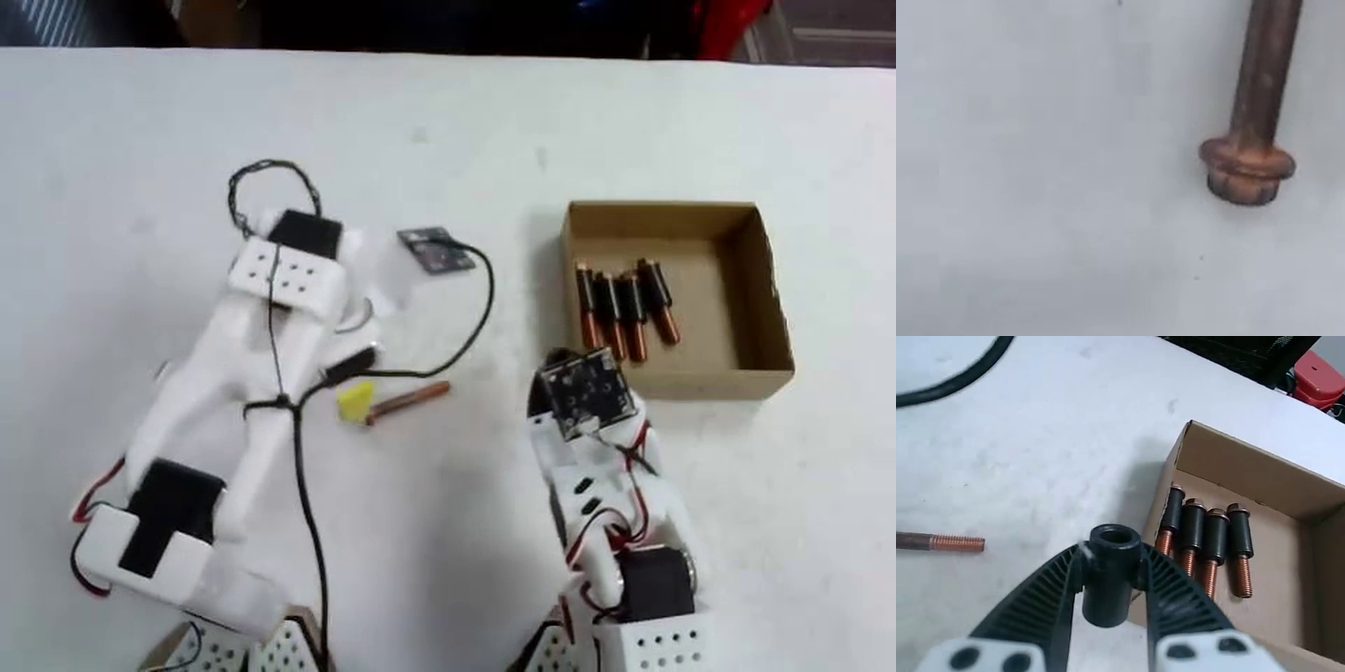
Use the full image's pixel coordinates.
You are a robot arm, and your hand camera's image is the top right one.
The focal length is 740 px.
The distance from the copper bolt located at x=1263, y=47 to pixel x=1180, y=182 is 3.8 cm.
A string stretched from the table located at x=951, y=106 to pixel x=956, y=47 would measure 1.3 cm.
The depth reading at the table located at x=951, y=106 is 16.7 cm.
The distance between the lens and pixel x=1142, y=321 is 18.6 cm.
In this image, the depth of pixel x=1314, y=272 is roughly 17.8 cm.
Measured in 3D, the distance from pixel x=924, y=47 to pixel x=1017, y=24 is 1.9 cm.
